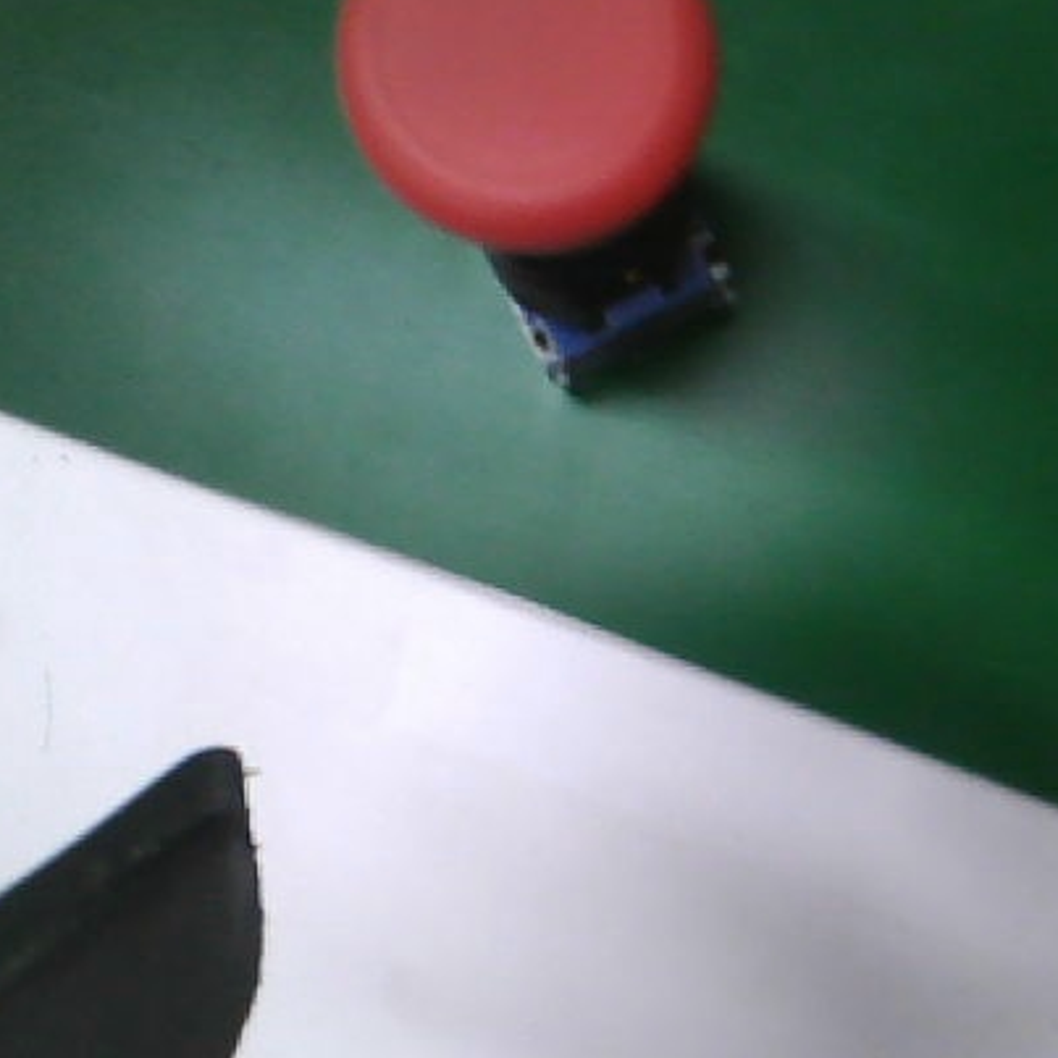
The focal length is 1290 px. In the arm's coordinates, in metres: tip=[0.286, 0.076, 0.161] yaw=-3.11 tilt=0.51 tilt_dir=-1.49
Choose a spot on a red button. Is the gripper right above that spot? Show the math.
Red button: at (523, 22)
Spot straight below the gripper: (724, 752)
Offset right in the image ≈ -0.017 m
Offset up in the image ≈ 0.079 m
Image right, in the arm's axes = (cos(yaw), sin(yaw)) = (cos(-3.11), sin(-3.11)) = (-1.000, -0.032)
Image up, in the arm's axes = (-sin(yaw), cos(yaw)) = (0.032, -1.000)
Move = offset right * image right + offset up * image up = -0.017 * (-1.000, -0.032) + 0.079 * (0.032, -1.000) = (0.020, -0.078) m
Target = tip + move = (0.286, 0.076) + (0.020, -0.078) = (0.306, -0.002) m
Length of the move = sqrt(0.020^2 + (-0.078)^2) = 0.081 m
Lined up (within 0.02 m)? 0.081 >= 0.02, so no
